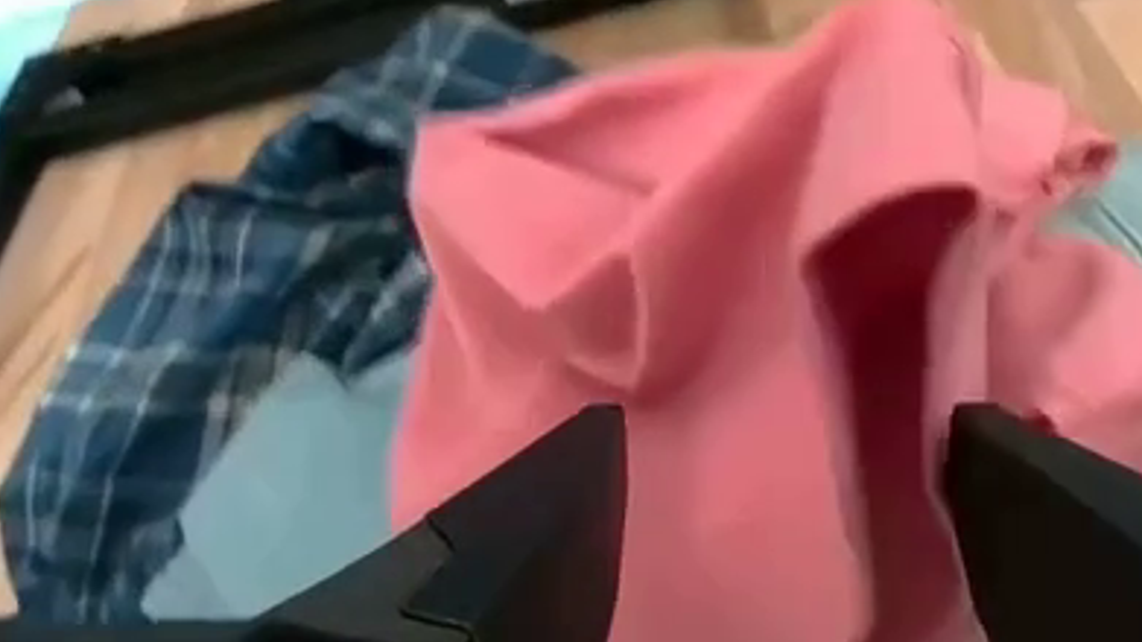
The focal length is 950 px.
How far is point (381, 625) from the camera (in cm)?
6.0
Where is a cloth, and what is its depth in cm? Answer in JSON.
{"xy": [740, 255], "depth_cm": 12.0}
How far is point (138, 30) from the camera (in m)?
0.592
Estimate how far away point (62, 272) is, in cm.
46.3
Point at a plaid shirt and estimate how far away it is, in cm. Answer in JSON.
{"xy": [278, 272], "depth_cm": 31.2}
